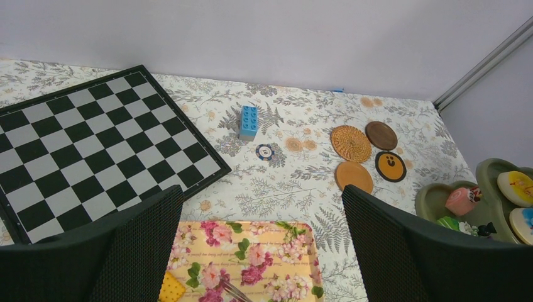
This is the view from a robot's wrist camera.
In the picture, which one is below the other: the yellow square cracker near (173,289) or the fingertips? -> The yellow square cracker near (173,289).
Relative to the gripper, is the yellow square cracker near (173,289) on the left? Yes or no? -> Yes.
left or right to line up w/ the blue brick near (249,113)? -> Left.
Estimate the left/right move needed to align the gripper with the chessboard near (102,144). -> 286 mm left.
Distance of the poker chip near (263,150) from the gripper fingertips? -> 426 mm.
